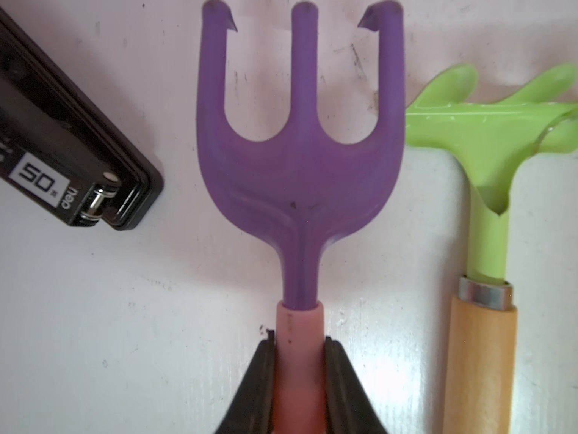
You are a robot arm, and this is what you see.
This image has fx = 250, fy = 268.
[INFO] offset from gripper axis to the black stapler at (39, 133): Left: 104mm, up: 68mm.
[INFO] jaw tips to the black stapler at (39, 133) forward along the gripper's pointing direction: 42mm.
